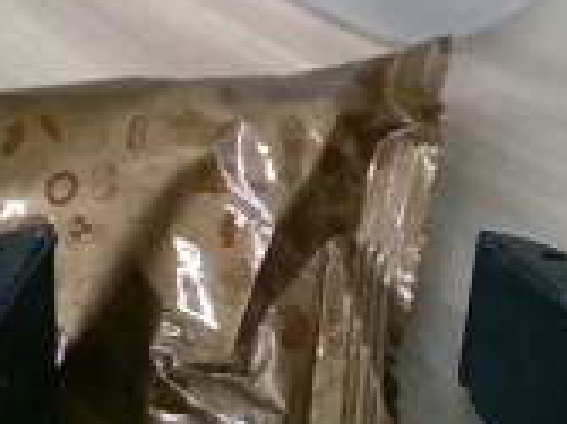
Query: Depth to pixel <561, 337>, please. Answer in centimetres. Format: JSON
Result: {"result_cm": 7.6}
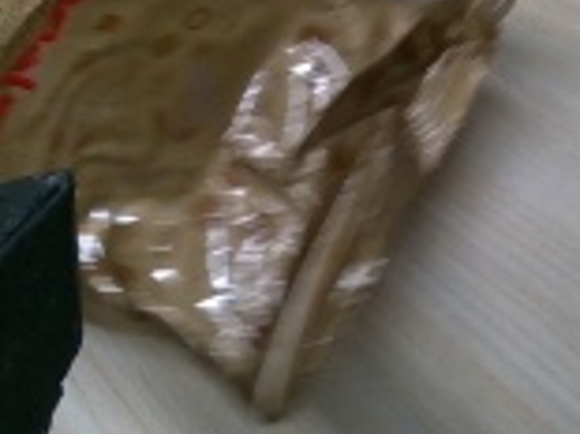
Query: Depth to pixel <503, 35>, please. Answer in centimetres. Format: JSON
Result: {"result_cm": 17.6}
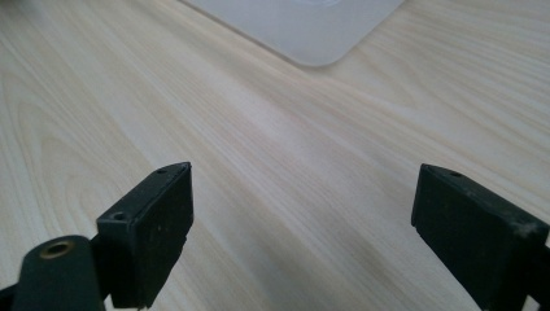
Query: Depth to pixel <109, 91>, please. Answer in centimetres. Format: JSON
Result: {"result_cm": 18.8}
